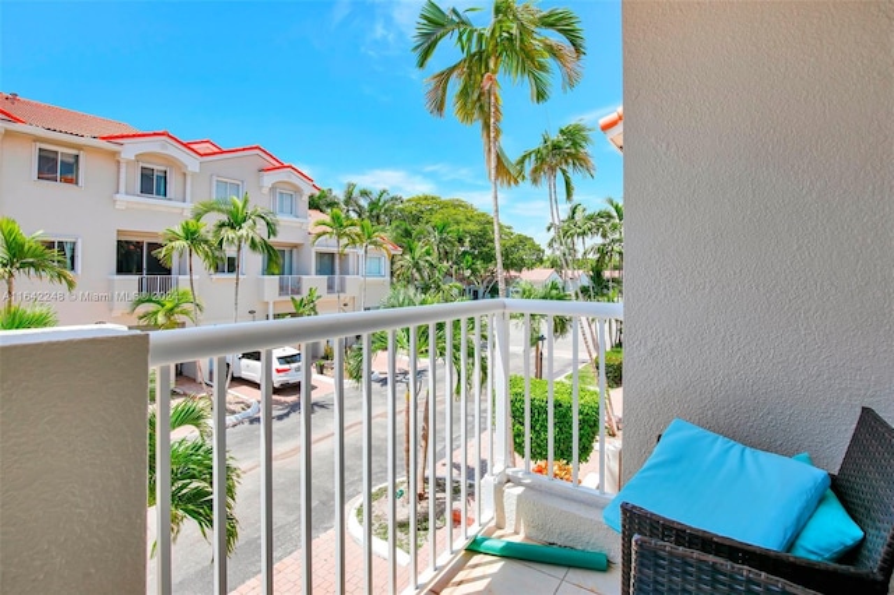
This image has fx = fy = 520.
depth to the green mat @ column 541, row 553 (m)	1.83
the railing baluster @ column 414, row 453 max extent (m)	0.82
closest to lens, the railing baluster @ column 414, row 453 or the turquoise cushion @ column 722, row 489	turquoise cushion
